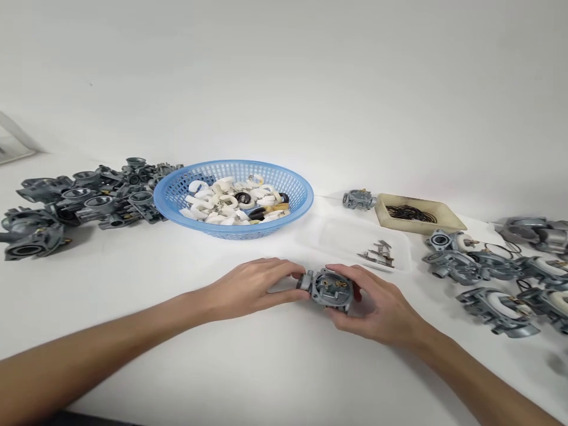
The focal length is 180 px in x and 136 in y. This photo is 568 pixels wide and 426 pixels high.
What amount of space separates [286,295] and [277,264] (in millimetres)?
51

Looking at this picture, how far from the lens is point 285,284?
11.64 inches

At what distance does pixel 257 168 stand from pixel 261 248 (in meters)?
0.254

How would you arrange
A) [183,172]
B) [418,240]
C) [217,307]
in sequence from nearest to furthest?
[217,307]
[183,172]
[418,240]

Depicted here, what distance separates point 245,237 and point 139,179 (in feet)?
1.144

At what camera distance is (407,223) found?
405 millimetres

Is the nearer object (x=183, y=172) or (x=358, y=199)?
(x=183, y=172)

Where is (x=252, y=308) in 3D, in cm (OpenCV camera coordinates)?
(-3.9, 15.1, 22.3)

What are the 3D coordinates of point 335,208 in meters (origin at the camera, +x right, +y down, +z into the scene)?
(0.135, -0.017, 0.479)

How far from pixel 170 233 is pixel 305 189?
11.25 inches

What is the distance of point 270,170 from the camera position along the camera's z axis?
1.465 ft

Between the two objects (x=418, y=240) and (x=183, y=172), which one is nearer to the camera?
(x=183, y=172)

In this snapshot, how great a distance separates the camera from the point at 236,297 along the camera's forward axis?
21.7cm

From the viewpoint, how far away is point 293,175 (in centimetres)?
41.7

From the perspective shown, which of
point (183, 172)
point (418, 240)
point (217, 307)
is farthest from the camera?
point (418, 240)

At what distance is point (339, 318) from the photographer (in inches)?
8.37

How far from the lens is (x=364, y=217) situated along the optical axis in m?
0.462

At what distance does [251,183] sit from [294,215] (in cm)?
22.0

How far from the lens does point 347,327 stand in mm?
208

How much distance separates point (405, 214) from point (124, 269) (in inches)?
23.80

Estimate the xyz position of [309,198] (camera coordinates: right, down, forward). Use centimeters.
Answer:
(4.8, -3.6, 34.3)

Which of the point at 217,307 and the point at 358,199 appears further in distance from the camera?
the point at 358,199

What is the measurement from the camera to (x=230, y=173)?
449 millimetres
